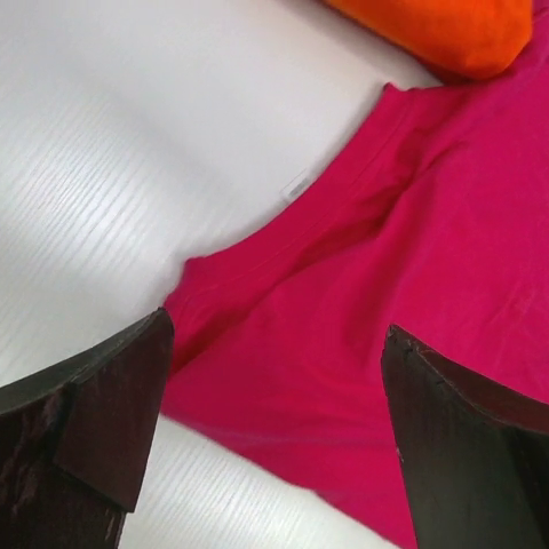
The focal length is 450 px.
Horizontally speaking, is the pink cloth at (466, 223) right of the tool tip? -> yes
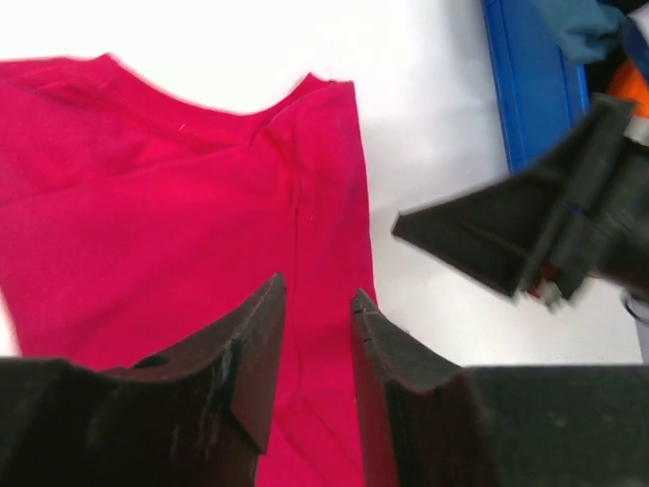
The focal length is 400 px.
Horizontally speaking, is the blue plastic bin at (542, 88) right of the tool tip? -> yes
